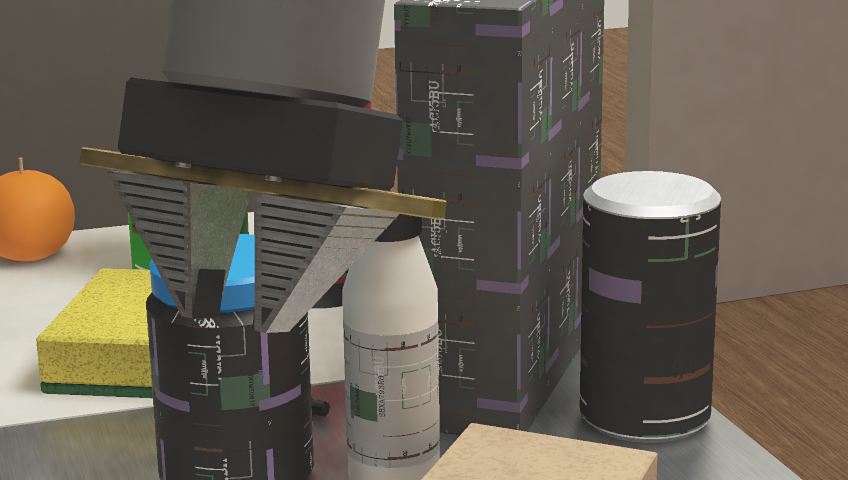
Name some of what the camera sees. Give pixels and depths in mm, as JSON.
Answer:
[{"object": "jar", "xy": [228, 387], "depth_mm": 727}, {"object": "can", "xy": [648, 305], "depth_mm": 783}]

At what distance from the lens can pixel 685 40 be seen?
3123mm

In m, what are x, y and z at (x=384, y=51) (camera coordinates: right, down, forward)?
(-0.135, -0.642, 5.622)

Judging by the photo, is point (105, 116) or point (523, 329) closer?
point (523, 329)

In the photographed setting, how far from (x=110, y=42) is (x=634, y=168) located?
2012 millimetres

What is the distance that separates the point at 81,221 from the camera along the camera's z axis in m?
1.380

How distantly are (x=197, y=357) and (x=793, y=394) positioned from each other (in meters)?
2.324

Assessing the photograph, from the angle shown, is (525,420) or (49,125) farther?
(49,125)

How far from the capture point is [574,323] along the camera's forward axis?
0.904 metres

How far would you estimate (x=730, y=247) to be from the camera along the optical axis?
329.8 cm

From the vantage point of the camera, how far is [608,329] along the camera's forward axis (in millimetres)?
796

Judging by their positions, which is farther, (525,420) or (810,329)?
(810,329)

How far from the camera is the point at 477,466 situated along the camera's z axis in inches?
28.89

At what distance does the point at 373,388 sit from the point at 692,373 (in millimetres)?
163

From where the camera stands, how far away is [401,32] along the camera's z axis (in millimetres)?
764

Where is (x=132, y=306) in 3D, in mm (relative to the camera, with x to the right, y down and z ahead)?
(-160, 36, 904)

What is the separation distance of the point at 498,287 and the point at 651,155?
2.427 metres

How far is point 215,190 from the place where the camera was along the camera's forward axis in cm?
53.5
